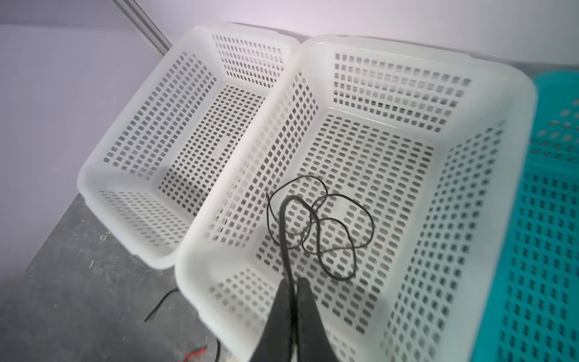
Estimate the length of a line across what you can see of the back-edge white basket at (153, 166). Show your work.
True size: about 36.0 cm
Edge pixels: (116, 236), (237, 24)
Size in pixels = sqrt((237 - 116)^2 + (236 - 24)^2) = 244 px
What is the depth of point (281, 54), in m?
0.327
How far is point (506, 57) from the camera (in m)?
0.244
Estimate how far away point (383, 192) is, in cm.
29.1
